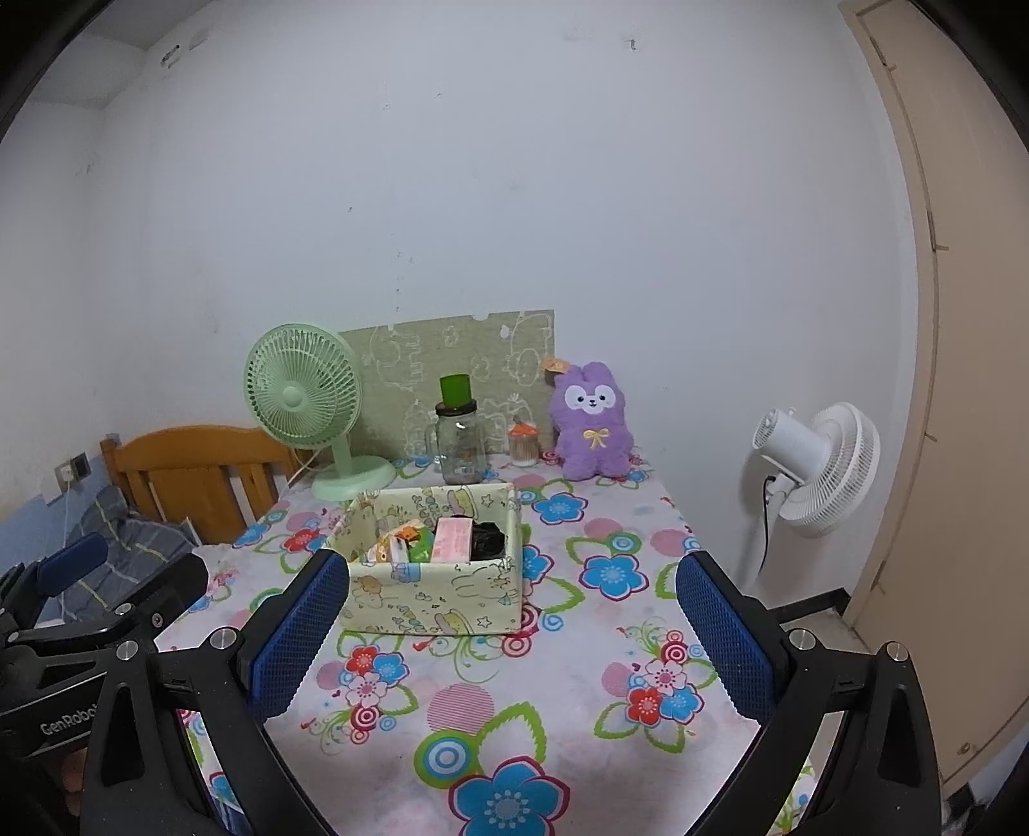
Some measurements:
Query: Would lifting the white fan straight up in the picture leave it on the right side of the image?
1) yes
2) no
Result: 1)
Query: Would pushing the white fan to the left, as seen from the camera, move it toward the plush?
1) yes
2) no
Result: 1)
